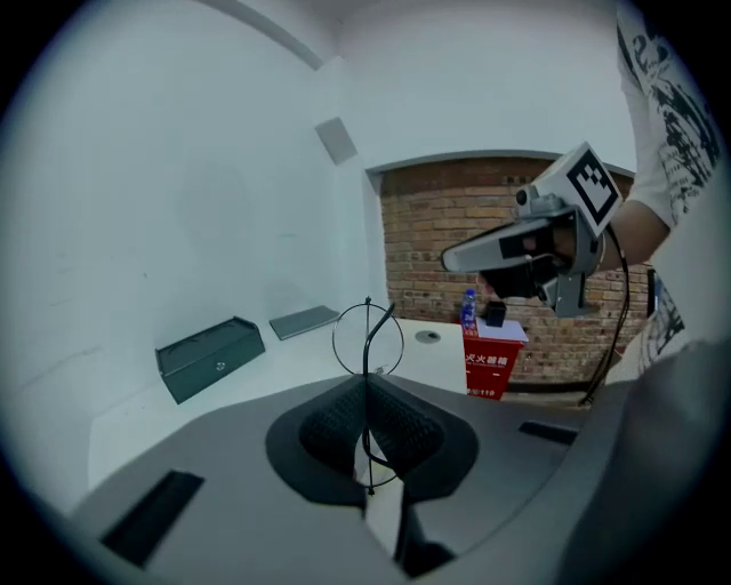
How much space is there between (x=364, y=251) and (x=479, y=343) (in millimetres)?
835

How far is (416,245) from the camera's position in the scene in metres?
1.07

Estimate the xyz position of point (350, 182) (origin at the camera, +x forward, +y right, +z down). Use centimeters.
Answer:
(88.4, -8.9, -62.4)

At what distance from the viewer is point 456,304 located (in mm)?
1077

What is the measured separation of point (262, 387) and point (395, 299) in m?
1.04

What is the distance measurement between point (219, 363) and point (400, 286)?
107.7 centimetres

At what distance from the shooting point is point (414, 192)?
969 mm

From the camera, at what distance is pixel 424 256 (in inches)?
42.14

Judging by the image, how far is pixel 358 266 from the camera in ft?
3.33

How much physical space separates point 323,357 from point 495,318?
3.296 feet

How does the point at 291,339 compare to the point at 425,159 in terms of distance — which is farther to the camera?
the point at 425,159

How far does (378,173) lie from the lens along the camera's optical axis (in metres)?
1.00

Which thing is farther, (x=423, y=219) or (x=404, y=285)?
(x=404, y=285)

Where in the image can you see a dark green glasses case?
[210, 357]

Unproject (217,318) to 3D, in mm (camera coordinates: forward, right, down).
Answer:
(441, -461, 81)

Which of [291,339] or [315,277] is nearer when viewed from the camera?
[291,339]

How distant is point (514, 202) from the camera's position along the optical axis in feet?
2.46

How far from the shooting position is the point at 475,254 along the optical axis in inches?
5.83
